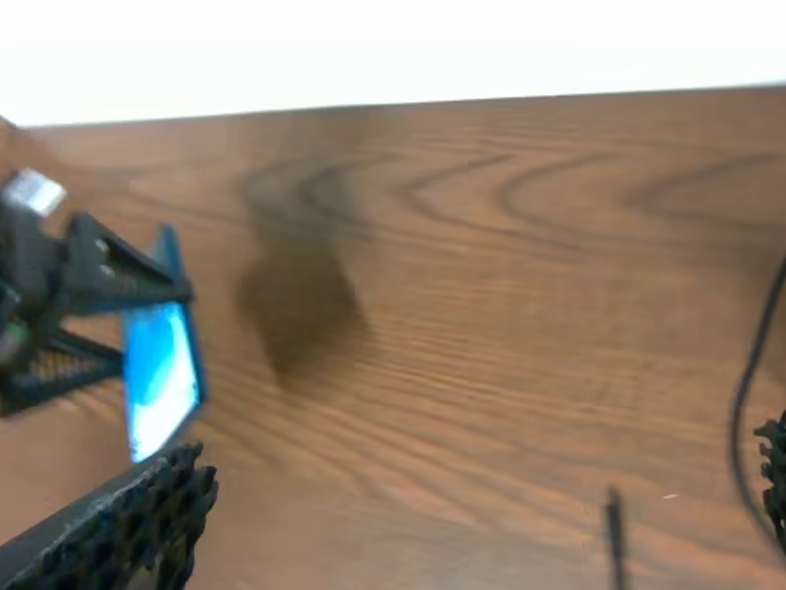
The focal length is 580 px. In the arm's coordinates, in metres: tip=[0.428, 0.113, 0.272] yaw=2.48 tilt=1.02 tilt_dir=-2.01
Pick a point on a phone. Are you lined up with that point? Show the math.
Phone: pixel (163, 370)
Where the gripper would land if lowered straight down: (629, 580)
Error right in the picture ~ -0.255 m
Error up in the picture ~ 0.109 m
Picture right, in the arm's axes = (cos(yaw), sin(yaw)) = (cos(2.48), sin(2.48)) = (-0.789, 0.614)
Picture up, in the arm's axes = (-sin(yaw), cos(yaw)) = (-0.614, -0.789)
Move = error right * picture right + error up * picture up = -0.255 * (-0.789, 0.614) + 0.109 * (-0.614, -0.789) = (0.134, -0.243) m
Target = tip + move = (0.428, 0.113) + (0.134, -0.243) = (0.562, -0.130) m
Distance to move = sqrt(0.134**2 + (-0.243)**2) = 0.277 m
Lined up (within 0.02 m)? 0.277 >= 0.02, so no
